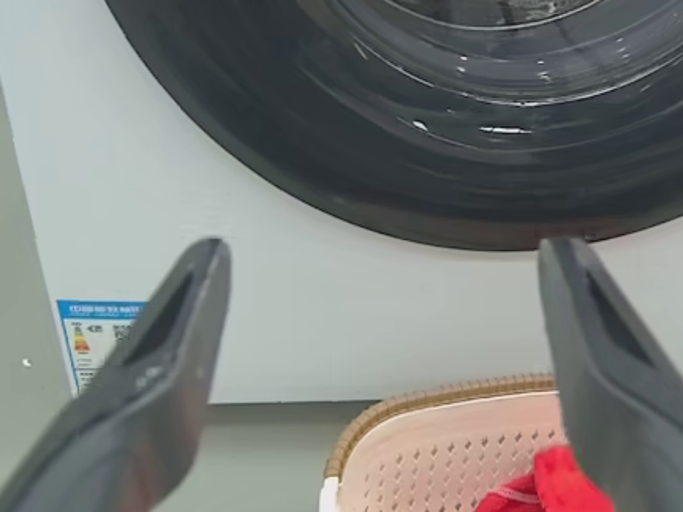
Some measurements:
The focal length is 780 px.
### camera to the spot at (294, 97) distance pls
17.7 inches

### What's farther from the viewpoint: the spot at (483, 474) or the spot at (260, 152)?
the spot at (483, 474)

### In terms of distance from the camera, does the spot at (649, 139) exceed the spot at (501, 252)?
no

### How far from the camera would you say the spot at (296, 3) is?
17.0 inches

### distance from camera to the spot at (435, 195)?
19.1 inches

